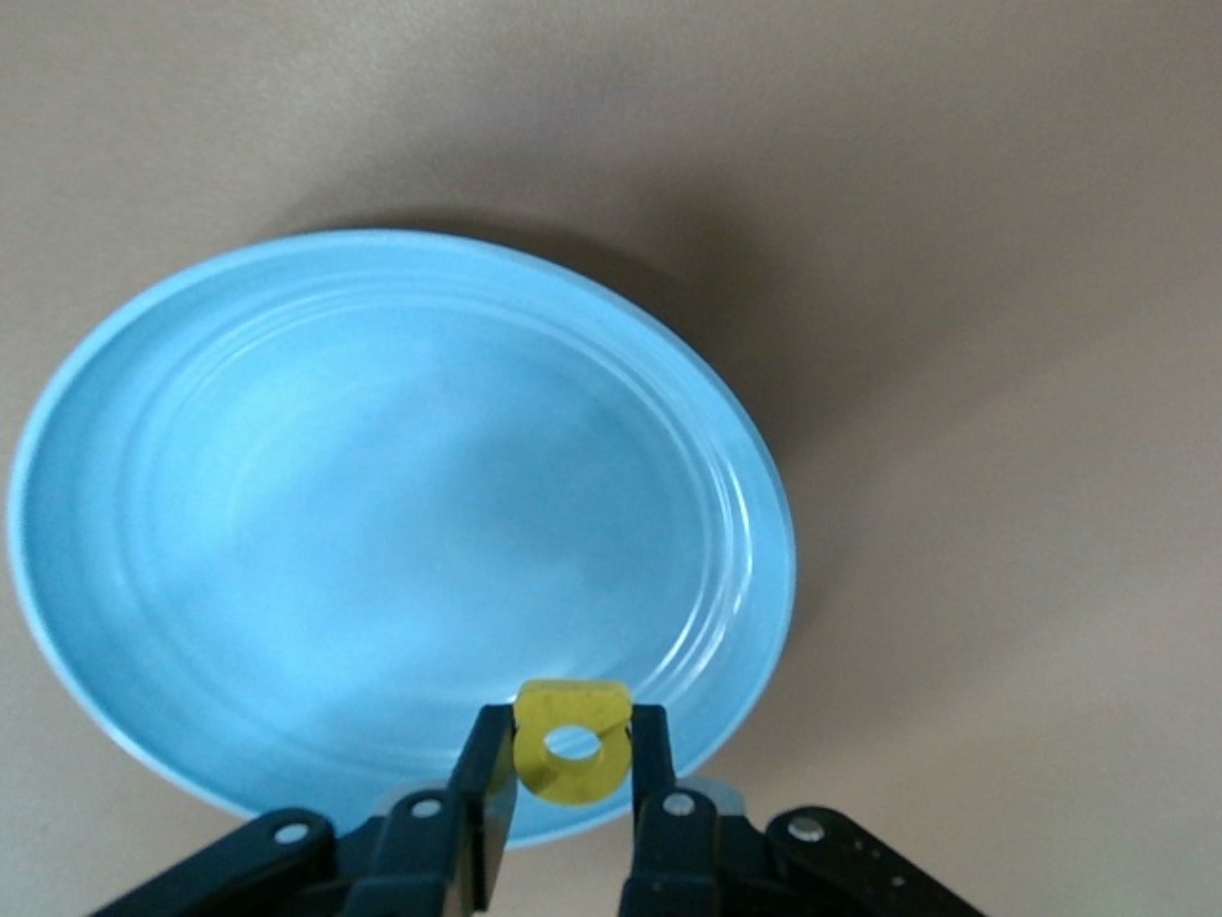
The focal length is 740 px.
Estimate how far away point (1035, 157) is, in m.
0.177
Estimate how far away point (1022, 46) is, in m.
0.166
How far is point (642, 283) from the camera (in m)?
0.185
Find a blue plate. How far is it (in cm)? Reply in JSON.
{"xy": [287, 574], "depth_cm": 20.9}
